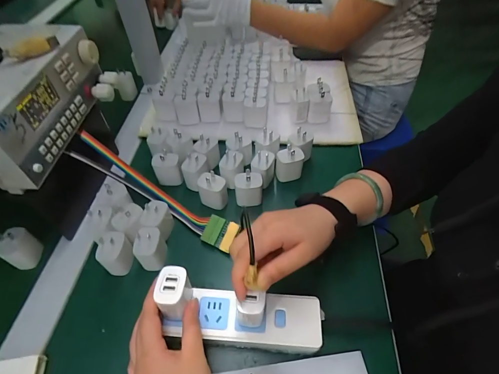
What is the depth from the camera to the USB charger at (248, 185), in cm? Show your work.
Opposite edges: (248, 168), (248, 207)
True size parallel to the image plane ≈ 5.8 cm
Apparent size = 207 - 168 = 39 px
Focal length ≈ 300 px
Depth = focal length * true size / apparent size = 300 * 5.8 / 39 = 44.6 cm
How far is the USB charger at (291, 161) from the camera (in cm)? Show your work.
Opposite edges: (289, 144), (289, 181)
True size parallel to the image plane ≈ 6.1 cm
Apparent size = 181 - 144 = 37 px
Depth = focal length * true size / apparent size = 300 * 6.1 / 37 = 49.5 cm
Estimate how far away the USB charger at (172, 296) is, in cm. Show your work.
Opposite edges: (172, 265), (172, 320)
True size parallel to the image plane ≈ 6.0 cm
Apparent size = 320 - 265 = 55 px
Depth = focal length * true size / apparent size = 300 * 6.0 / 55 = 32.7 cm
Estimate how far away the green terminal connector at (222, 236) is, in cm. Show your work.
Opposite edges: (205, 226), (233, 238)
True size parallel to the image plane ≈ 4.4 cm
Apparent size = sqrt((233 - 205)^2 + (238 - 226)^2) = 30 px
Depth = focal length * true size / apparent size = 300 * 4.4 / 30 = 44.0 cm
